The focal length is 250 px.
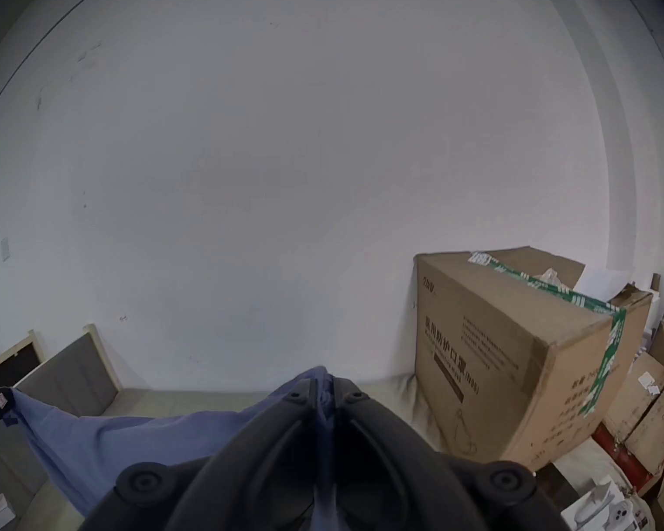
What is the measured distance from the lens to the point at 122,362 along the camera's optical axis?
35.04 inches

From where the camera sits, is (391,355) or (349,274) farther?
(391,355)

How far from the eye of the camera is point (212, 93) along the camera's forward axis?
67.7 centimetres

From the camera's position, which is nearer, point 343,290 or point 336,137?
point 336,137

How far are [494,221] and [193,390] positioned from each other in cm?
147.9

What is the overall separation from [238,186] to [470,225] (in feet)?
2.753

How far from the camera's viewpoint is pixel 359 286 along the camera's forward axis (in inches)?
34.10

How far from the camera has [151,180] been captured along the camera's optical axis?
2.403 feet

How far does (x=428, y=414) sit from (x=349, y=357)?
0.374 m

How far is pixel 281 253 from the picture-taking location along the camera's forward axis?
2.706 feet

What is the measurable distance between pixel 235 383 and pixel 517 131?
159.5 centimetres

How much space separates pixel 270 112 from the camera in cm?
71.2

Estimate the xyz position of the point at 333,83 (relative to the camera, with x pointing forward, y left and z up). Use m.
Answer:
(0.695, -0.011, 0.615)

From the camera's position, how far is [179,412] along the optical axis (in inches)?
30.80

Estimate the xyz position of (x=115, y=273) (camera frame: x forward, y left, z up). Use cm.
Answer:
(79.7, 93.1, -2.0)

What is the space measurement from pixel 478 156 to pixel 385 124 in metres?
0.372

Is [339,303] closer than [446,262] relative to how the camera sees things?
No

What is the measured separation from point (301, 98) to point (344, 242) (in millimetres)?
513

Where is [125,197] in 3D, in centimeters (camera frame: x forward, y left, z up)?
(73.5, 81.1, 28.6)

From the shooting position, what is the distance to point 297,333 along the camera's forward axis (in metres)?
0.892

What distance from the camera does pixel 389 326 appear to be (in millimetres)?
908
